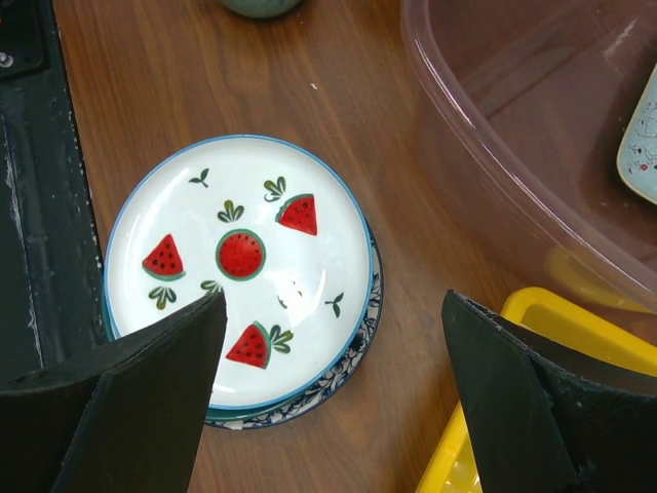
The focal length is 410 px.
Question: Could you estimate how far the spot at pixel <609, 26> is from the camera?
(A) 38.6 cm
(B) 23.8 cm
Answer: A

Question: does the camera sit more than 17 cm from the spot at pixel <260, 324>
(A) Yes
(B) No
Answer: A

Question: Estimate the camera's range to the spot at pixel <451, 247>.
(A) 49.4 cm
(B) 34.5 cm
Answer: B

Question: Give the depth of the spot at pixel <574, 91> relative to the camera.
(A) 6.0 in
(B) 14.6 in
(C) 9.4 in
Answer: B

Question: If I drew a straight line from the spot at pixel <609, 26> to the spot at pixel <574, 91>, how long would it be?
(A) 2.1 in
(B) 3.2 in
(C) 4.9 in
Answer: B

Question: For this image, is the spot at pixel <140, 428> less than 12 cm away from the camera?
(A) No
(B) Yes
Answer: B

